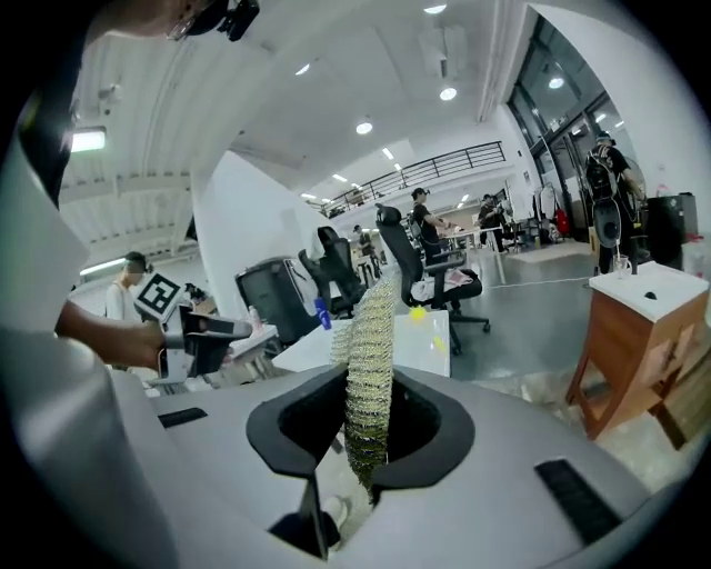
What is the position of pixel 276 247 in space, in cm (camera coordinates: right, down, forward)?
(-133.5, -54.9, 235.7)

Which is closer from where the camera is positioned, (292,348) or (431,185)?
(292,348)

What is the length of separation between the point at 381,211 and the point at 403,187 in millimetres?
5134

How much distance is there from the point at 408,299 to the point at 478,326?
0.664 metres

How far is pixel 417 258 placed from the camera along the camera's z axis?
1.252 metres

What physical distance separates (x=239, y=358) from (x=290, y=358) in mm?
598

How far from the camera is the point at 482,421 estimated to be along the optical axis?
4.2cm

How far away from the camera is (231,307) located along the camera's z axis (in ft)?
5.156

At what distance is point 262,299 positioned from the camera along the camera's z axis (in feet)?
5.249

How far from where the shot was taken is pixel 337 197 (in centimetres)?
648.5

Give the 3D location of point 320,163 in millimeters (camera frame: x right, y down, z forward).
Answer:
(-1619, -4481, 5417)

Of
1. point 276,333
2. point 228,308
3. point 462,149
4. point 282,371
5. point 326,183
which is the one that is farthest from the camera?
point 326,183

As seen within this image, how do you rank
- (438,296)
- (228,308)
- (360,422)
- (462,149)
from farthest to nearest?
(462,149) → (228,308) → (438,296) → (360,422)

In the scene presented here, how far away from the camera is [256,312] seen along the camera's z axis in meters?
1.098

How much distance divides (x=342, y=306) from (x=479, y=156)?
599.0 cm

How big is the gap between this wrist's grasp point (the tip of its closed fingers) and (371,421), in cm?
4.1

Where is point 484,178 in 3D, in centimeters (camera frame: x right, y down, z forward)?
(369.3, -319.9, 395.1)

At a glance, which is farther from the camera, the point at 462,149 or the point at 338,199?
the point at 338,199

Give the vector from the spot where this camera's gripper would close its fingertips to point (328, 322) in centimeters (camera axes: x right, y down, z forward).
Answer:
(-18.2, 16.0, 76.7)

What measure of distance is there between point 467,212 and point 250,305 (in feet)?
19.630

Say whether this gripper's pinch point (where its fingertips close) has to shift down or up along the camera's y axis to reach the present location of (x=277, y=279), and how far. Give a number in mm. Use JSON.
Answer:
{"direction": "up", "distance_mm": 92}

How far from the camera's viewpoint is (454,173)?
14.305 ft

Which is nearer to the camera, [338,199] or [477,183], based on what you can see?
[477,183]

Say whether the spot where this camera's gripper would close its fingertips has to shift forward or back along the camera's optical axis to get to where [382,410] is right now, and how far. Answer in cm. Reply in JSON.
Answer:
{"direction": "back", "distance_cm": 3.4}

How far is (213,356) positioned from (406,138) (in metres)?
6.995

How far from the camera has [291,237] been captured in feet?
8.413

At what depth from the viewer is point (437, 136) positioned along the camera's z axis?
13.679 feet
